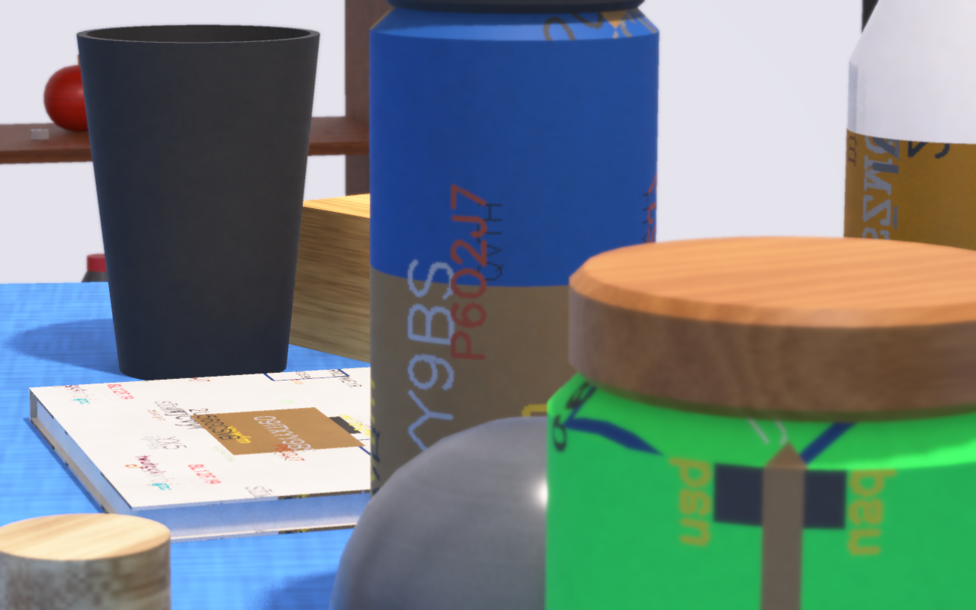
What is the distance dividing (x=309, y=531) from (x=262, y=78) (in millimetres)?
206

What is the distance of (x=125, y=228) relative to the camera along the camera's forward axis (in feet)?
2.83

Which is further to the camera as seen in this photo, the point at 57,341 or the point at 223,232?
the point at 57,341

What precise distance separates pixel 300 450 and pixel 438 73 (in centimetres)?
19.8

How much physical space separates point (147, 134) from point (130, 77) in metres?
0.02

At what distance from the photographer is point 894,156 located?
654 millimetres

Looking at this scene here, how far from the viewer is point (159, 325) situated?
0.87m

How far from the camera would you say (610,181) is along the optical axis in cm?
56.7

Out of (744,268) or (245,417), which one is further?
(245,417)

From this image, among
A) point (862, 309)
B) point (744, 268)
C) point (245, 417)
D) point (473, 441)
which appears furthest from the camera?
point (245, 417)

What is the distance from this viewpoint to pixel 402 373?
22.74 inches

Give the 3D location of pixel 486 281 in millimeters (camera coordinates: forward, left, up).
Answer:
(564, 0, 5)

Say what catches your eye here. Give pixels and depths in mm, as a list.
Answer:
- cup (200,190): 852 mm

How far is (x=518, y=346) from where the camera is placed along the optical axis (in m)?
0.57

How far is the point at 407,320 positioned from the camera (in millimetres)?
575

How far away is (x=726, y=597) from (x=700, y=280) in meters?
0.04

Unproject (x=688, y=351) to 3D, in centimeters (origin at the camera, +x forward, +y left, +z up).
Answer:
(35.9, -2.6, -0.6)

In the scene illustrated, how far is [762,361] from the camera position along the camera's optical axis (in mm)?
355
